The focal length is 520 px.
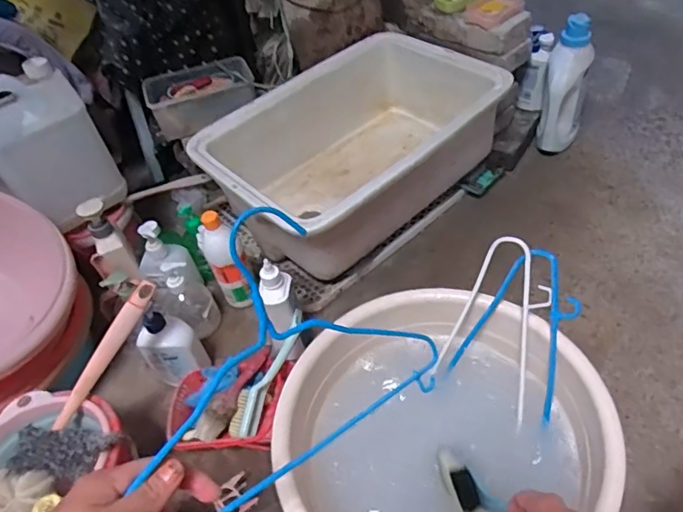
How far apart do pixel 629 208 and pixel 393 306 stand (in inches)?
28.96

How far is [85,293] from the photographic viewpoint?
2.830 ft

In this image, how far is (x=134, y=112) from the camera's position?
4.043 feet

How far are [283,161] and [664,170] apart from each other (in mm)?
867

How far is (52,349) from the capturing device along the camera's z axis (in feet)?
2.730

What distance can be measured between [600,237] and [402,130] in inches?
20.73

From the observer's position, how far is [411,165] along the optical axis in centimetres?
89.6

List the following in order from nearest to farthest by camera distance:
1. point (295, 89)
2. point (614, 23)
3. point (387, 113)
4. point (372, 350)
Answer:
point (372, 350)
point (295, 89)
point (387, 113)
point (614, 23)

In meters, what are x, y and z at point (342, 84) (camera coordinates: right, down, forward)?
(0.004, -0.396, 1.198)

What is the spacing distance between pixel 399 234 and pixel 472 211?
176 millimetres

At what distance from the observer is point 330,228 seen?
84.0 centimetres

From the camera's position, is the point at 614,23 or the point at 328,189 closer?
the point at 328,189

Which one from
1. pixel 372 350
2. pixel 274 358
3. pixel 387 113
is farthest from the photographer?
pixel 387 113

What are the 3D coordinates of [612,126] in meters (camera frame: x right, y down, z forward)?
(0.670, -0.321, 1.239)

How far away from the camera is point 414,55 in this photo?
47.01 inches

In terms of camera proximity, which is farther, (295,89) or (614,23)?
(614,23)

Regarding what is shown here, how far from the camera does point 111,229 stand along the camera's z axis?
0.937 meters

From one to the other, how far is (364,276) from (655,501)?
1.957 ft

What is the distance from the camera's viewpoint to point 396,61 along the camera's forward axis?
1226mm

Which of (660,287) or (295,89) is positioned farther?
(295,89)

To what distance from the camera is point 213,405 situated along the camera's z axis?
0.823 meters

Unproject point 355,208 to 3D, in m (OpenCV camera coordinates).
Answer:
(0.025, -0.079, 0.854)

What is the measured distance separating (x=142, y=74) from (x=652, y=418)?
1.207m
